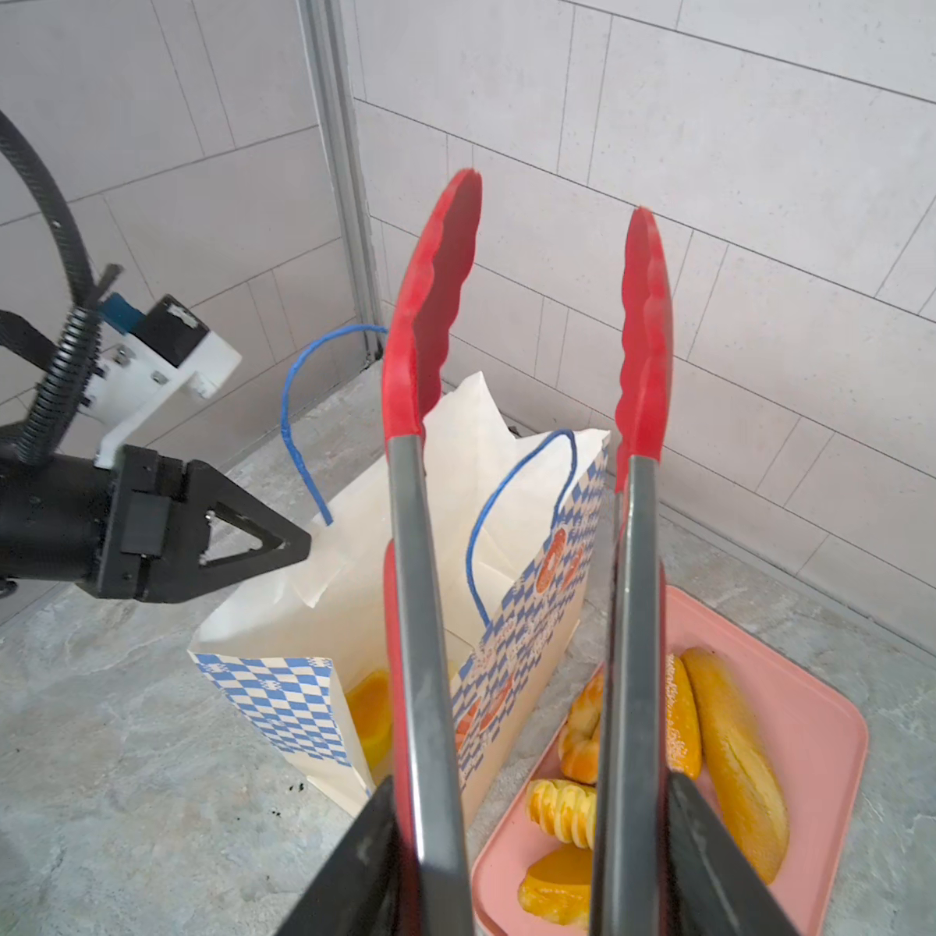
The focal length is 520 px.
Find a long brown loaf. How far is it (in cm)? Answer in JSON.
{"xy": [754, 810], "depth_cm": 46.3}
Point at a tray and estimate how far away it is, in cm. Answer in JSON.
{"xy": [811, 723], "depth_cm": 56.4}
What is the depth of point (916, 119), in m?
0.386
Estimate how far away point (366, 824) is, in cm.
7.6
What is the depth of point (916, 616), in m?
0.637
